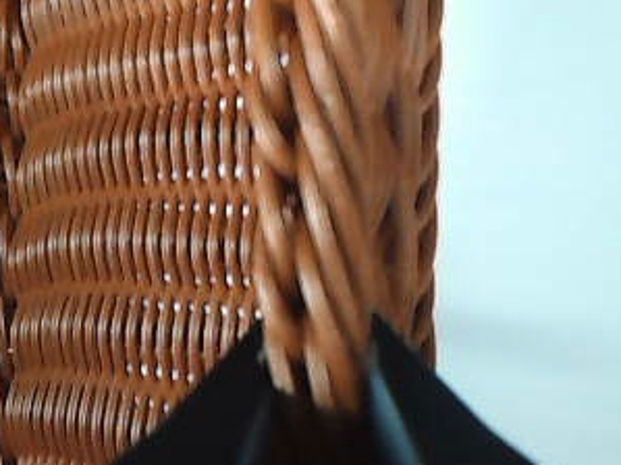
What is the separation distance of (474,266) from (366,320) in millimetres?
247

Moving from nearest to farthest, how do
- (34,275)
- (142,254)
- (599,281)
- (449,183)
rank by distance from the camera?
(142,254)
(34,275)
(599,281)
(449,183)

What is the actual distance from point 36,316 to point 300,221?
16.0cm

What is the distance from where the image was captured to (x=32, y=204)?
259 millimetres

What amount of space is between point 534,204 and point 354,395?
252 mm

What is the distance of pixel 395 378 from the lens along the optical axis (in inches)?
4.33

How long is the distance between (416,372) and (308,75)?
0.04 meters

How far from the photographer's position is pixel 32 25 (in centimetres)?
26.3

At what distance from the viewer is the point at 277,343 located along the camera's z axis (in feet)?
0.37

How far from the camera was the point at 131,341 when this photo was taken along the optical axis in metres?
0.23

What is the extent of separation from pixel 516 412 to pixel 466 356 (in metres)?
0.03

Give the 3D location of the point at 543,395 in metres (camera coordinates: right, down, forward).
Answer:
(0.079, 0.055, 0.323)

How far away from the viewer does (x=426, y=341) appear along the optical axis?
14.8 cm

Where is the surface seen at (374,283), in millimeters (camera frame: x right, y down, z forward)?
(8, 6, 116)

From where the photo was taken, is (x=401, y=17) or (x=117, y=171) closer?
(x=401, y=17)

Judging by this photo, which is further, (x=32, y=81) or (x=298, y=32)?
(x=32, y=81)

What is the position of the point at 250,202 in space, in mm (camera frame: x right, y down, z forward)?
(-13, -7, 204)

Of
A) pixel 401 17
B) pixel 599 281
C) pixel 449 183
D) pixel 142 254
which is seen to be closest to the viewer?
pixel 401 17

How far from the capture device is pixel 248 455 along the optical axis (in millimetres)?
95

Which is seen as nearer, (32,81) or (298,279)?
(298,279)

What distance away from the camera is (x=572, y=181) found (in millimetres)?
343

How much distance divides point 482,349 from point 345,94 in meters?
0.24

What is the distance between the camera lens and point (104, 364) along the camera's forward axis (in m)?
0.23
